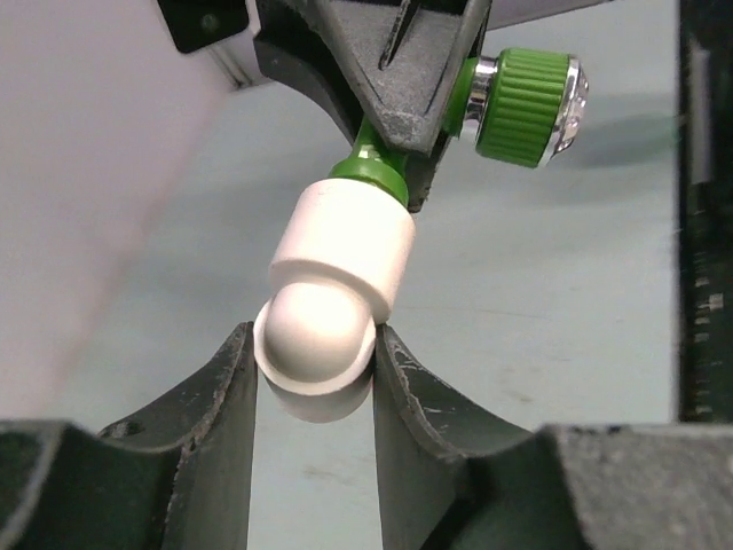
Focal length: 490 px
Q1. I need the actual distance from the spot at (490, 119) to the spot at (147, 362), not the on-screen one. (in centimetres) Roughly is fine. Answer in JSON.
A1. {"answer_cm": 57}

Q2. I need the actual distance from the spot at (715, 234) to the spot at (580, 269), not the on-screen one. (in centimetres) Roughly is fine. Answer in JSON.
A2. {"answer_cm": 10}

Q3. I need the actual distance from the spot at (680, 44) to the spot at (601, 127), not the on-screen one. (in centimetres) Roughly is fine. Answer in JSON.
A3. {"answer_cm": 13}

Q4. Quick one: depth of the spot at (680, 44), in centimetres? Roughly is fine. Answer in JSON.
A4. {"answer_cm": 54}

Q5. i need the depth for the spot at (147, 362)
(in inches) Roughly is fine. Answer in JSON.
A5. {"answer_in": 24}

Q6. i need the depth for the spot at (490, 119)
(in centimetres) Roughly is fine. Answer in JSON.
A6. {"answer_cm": 17}

